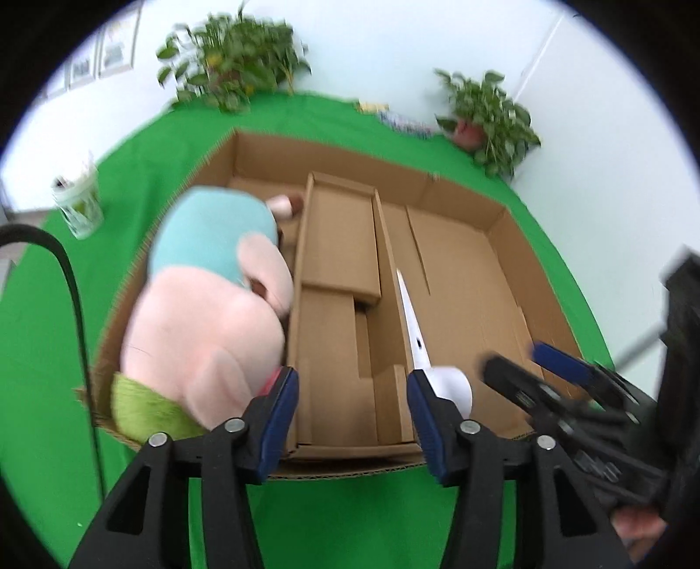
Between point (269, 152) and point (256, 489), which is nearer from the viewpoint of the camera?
point (256, 489)

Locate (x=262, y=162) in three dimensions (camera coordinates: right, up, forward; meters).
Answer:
(-0.119, 0.183, 0.307)

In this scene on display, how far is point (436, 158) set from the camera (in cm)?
66.3

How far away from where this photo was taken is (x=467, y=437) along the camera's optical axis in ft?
0.222

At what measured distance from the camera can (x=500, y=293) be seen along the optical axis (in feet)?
1.137

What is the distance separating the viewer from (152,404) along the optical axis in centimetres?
8.7

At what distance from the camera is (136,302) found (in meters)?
0.127

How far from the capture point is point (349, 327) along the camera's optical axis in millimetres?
198

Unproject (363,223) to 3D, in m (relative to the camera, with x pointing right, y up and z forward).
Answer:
(0.011, 0.076, 0.257)

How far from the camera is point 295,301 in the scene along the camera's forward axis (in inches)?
6.40

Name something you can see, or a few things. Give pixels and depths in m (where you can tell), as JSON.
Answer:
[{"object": "fan", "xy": [419, 350], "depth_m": 0.201}, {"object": "divider", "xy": [341, 315], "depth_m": 0.202}, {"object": "cup", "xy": [78, 201]}, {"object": "green cloth", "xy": [43, 350]}]

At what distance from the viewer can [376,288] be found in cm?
22.0

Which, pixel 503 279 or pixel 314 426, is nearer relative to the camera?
pixel 314 426

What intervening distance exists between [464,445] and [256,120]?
2.250ft

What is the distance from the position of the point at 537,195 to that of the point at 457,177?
1.164ft

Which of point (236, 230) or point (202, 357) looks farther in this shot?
point (236, 230)

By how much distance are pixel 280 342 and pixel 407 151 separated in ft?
2.155

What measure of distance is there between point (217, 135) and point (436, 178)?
1.401 feet
